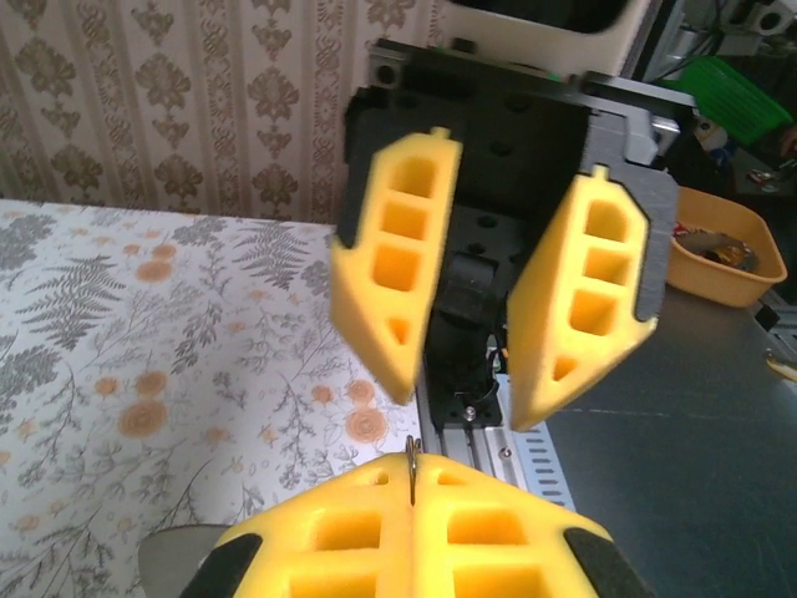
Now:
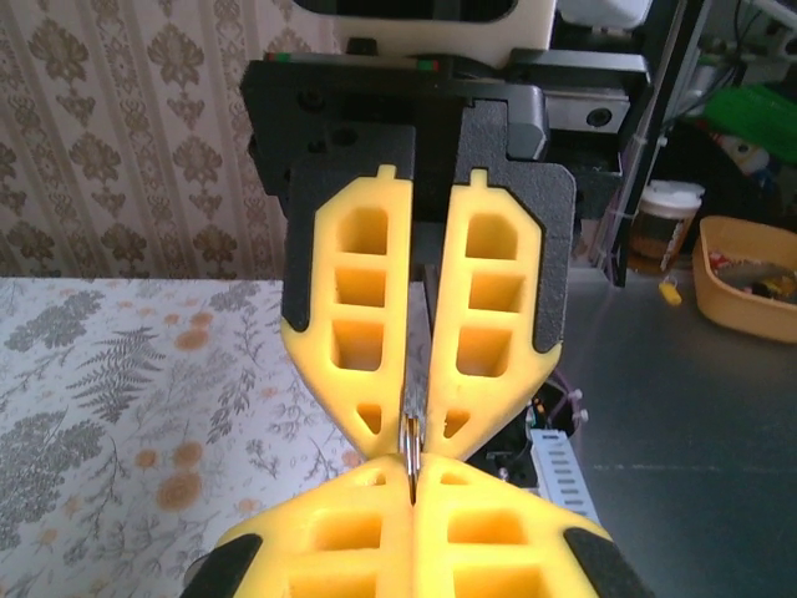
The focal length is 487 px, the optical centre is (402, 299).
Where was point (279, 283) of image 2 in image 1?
[247, 221]
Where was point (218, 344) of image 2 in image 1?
[182, 277]
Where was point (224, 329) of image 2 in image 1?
[189, 263]
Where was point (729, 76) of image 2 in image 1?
[707, 44]
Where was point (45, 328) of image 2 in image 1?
out of view
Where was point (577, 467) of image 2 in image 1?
hidden
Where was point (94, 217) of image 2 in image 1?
[43, 135]
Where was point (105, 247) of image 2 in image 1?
[55, 170]
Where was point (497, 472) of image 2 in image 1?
[464, 411]
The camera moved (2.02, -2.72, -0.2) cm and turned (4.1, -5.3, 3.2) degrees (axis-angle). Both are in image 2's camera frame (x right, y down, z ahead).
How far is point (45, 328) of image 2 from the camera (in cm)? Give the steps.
Same point in image 1: out of view, so can't triangulate
Depth ≈ 62.0 cm
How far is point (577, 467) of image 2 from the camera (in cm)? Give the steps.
Same point in image 1: hidden, so can't triangulate
Depth ≈ 48.8 cm
